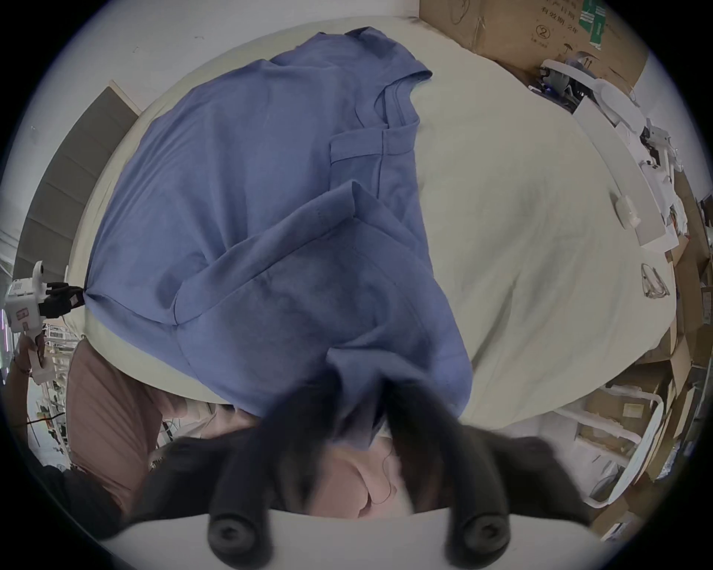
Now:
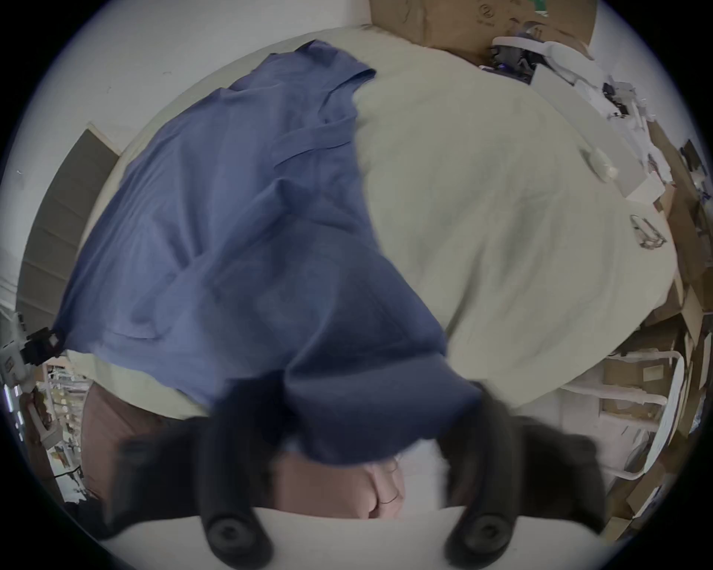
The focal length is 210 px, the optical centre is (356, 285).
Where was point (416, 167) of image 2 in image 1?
[468, 189]
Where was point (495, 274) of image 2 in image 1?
[522, 308]
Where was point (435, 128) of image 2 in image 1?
[487, 148]
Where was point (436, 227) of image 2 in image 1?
[480, 255]
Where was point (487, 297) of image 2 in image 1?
[512, 329]
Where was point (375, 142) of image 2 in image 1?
[429, 152]
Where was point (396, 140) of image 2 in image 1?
[450, 154]
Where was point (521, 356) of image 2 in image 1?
[528, 384]
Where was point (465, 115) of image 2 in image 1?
[515, 139]
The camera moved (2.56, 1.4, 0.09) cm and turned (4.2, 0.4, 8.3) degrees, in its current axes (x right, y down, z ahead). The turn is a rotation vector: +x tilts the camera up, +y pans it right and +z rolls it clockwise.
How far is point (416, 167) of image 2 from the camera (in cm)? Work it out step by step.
In image 1: (468, 189)
Lens distortion: too large to triangulate
Depth ≈ 13.0 cm
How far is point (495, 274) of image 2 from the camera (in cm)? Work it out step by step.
In image 1: (522, 308)
Lens distortion: too large to triangulate
Depth ≈ 10.6 cm
